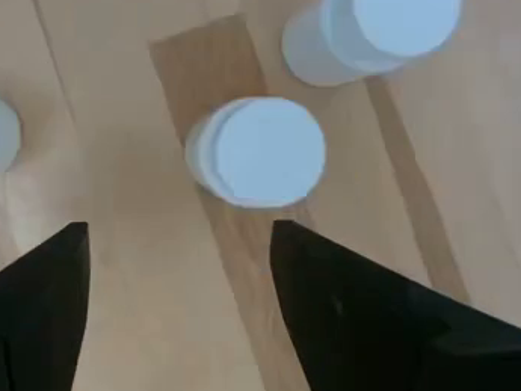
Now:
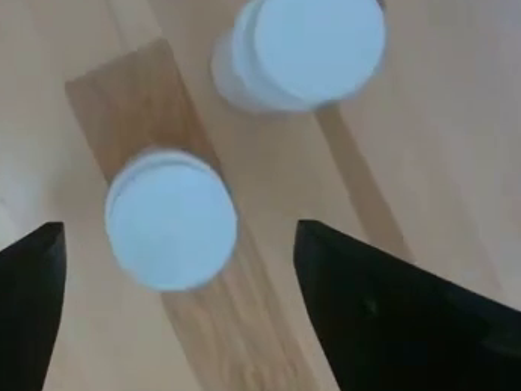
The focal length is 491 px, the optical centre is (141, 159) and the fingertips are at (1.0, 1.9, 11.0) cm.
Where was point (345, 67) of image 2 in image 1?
[425, 29]
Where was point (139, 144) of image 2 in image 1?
[211, 104]
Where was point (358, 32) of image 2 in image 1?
[438, 4]
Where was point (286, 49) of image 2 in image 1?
[378, 9]
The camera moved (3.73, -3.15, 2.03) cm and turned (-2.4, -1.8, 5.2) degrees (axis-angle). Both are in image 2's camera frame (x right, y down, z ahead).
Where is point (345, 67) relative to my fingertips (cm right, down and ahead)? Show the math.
Match in image 1: (425, 29)
Lens distortion: small
Corrected for the turn = (425, 29) rotated by (2.4, 1.8, -5.2) degrees = (436, -23)
Disparity in x = 436 - 345 = 91 px
Pixels from centre = 436 - 141 = 295 px
Depth = (focal length · move right - pixels from centre · move ahead) / disparity = (491 · 3.73 - 295 · 2.03) / 91 = (1831.43 - 598.85) / 91 = 1232.58 / 91 = 13.5 cm
Right of the camera = (x - centre x) · depth / focal length = (345 - 141) · 13.5 / 491 = 5.6 cm
Down from the camera = (y - centre y) · depth / focal length = (67 - 159) · 13.5 / 491 = -2.5 cm
From the fingertips = (right, down, depth) - fingertips = (5.6, -2.5, 13.5) - (1.0, 1.9, 11.0) = (4.6, -4.4, 2.5) cm
Would the fingertips close on that exact spot? no
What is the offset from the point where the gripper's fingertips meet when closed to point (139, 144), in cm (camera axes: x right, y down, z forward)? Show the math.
Match in image 1: (211, 104)
Lens distortion: small
Corrected for the turn = (211, 104) rotated by (2.4, 1.8, -5.2) degrees = (221, 76)
Disparity in x = 221 - 139 = 82 px
Pixels from centre = 221 - 141 = 80 px
Depth = (focal length · move right - pixels from centre · move ahead) / disparity = (491 · 3.73 - 80 · 2.03) / 82 = (1831.43 - 162.4) / 82 = 1669.03 / 82 = 20.4 cm
Right of the camera = (x - centre x) · depth / focal length = (139 - 141) · 20.4 / 491 = -0.1 cm
Down from the camera = (y - centre y) · depth / focal length = (144 - 159) · 20.4 / 491 = -0.6 cm
From the fingertips = (right, down, depth) - fingertips = (-0.1, -0.6, 20.4) - (1.0, 1.9, 11.0) = (-1.1, -2.5, 9.4) cm
Would the fingertips close on that exact spot? no
